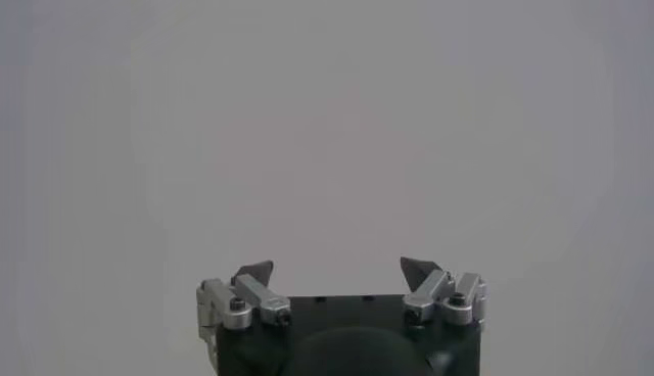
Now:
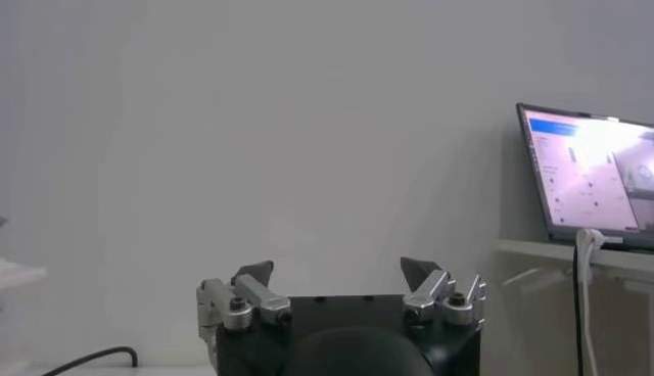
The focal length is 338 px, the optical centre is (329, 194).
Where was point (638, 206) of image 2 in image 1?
out of view
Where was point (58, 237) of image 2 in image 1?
[122, 358]
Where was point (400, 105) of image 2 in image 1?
[578, 254]
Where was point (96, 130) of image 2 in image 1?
[188, 239]
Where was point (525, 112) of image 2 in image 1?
out of view
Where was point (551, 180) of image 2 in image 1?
out of view
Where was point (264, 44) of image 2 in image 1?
[394, 155]
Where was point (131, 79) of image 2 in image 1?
[236, 185]
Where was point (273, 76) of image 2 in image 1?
[400, 196]
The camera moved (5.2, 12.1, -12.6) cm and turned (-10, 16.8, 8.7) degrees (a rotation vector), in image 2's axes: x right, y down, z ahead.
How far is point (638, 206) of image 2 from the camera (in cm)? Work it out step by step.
Match in image 1: out of view, so can't triangulate
Estimated depth ≈ 59.5 cm
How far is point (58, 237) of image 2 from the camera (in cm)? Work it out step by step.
Match in image 1: (122, 358)
Lens distortion: small
Without the rotation = (122, 358) rotated by (10, -16.8, -8.7) degrees = (10, 361)
Parallax in y = 361 − 237 = 124 px
Pixels from centre = 361 − 194 = 167 px
Depth = (focal length × move down − pixels from centre × move ahead) ÷ parallax = (338 × 12.1 − 167 × (-12.6)) ÷ 124 = (4089.8 − (-2104.2)) ÷ 124 = 6194 ÷ 124 = 50.0 cm
